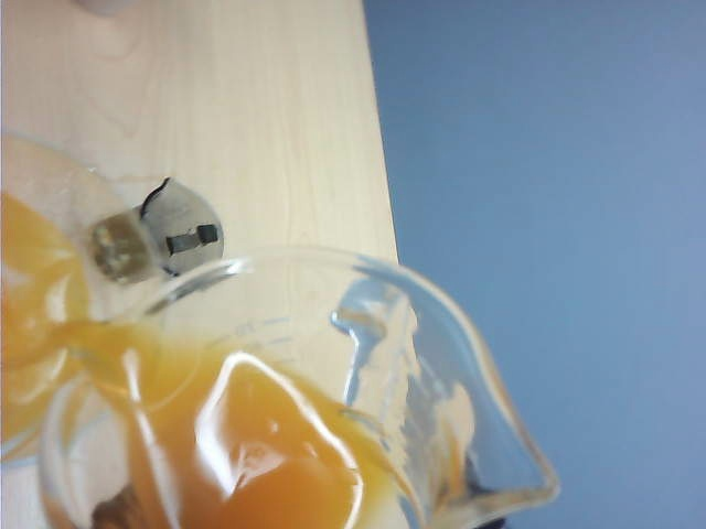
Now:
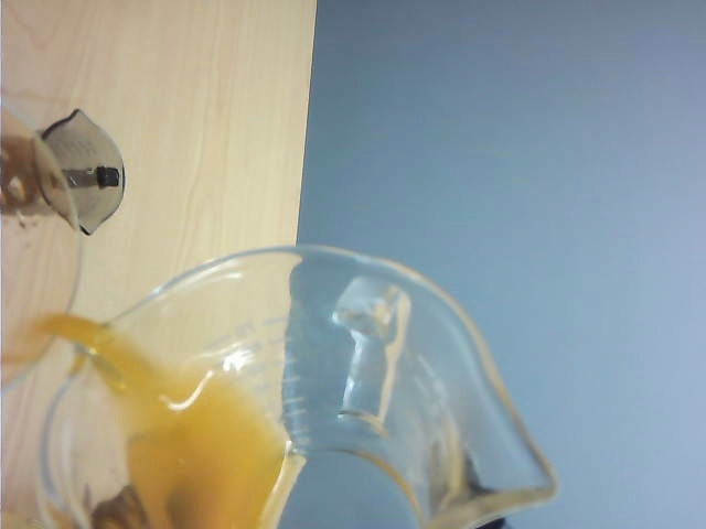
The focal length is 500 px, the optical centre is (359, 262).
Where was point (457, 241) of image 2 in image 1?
[566, 219]
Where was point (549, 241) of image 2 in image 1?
[674, 192]
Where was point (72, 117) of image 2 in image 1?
[164, 185]
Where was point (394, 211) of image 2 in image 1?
[489, 205]
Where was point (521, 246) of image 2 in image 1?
[641, 205]
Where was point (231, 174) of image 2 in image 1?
[320, 209]
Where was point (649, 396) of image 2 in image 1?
out of view
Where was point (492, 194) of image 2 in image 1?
[593, 159]
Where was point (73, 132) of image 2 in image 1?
[169, 199]
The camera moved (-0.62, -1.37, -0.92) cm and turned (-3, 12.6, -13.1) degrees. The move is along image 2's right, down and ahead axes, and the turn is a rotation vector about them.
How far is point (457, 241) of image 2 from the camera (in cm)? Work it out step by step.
Match in image 1: (566, 219)
Lens distortion: small
Corrected for the turn = (566, 219) rotated by (3, -12.6, 13.1) degrees = (454, 229)
Parallax in y = 229 - 241 = -12 px
Pixels from centre = 229 - 262 = -33 px
Depth = (focal length * move down - pixels from centre * move ahead) / parallax = (500 * (-1.37) - (-33) * (-0.92)) / (-12) = (-685 - 30.36) / (-12) = -715.36 / (-12) = 59.6 cm
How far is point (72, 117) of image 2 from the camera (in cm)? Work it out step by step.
Match in image 1: (164, 185)
Lens distortion: small
Corrected for the turn = (164, 185) rotated by (3, -12.6, 13.1) degrees = (51, 86)
Parallax in y = 86 - 117 = -31 px
Pixels from centre = 86 - 262 = -176 px
Depth = (focal length * move down - pixels from centre * move ahead) / parallax = (500 * (-1.37) - (-176) * (-0.92)) / (-31) = (-685 - 161.92) / (-31) = -846.92 / (-31) = 27.3 cm
